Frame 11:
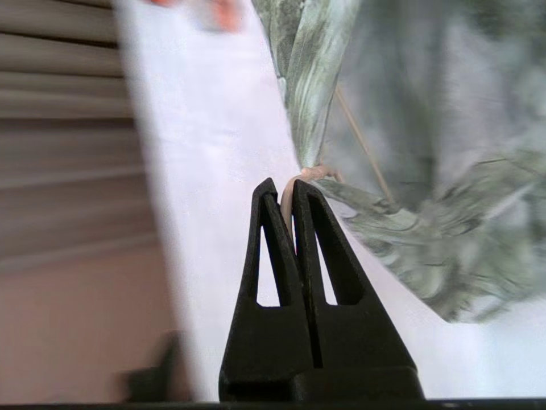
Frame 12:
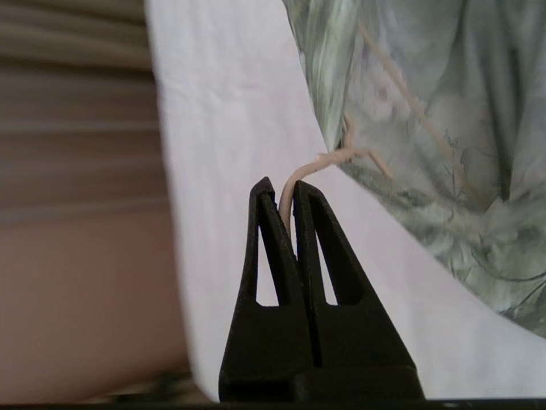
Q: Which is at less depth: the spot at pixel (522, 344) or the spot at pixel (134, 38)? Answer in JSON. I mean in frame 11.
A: {"result": "spot at pixel (522, 344)"}
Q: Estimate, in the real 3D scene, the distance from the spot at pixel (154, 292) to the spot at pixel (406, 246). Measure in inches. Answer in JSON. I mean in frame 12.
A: {"result_in": 47.1}
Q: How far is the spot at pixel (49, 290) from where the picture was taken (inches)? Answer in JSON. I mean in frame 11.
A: {"result_in": 48.2}
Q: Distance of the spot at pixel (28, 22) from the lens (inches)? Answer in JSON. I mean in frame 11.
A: {"result_in": 48.2}
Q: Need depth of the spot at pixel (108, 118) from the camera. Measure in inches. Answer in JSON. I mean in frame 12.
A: {"result_in": 53.4}
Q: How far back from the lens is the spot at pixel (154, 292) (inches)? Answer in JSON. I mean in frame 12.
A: {"result_in": 54.3}
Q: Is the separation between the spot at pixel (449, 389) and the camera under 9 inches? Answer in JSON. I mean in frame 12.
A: {"result": false}
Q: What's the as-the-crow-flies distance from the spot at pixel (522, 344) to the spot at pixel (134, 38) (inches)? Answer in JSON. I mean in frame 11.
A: {"result_in": 36.8}
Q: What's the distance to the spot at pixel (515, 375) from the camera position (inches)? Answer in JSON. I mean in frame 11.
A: {"result_in": 12.9}
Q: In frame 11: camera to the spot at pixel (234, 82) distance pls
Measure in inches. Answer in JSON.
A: {"result_in": 23.7}
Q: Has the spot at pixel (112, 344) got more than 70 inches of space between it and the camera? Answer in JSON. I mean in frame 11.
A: {"result": false}
